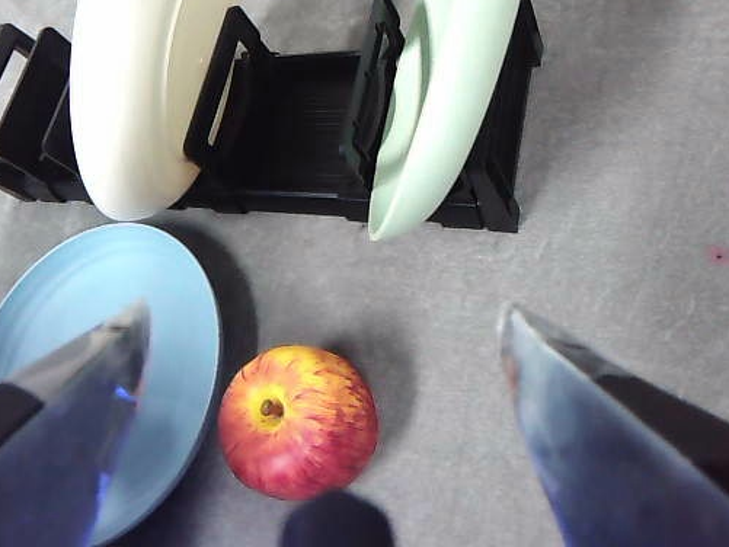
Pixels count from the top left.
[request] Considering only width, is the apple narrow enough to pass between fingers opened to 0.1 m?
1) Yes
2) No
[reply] 1
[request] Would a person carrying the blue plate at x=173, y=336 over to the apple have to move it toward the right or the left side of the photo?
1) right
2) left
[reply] 1
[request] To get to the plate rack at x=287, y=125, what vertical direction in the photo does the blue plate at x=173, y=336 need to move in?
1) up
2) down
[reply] 1
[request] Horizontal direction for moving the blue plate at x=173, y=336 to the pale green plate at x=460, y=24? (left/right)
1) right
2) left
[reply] 1
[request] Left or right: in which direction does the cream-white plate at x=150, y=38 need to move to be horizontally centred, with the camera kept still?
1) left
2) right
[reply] 2
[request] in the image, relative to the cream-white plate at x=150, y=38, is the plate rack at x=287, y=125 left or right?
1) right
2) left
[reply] 1
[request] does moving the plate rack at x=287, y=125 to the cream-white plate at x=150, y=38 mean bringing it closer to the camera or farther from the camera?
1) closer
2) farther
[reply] 1
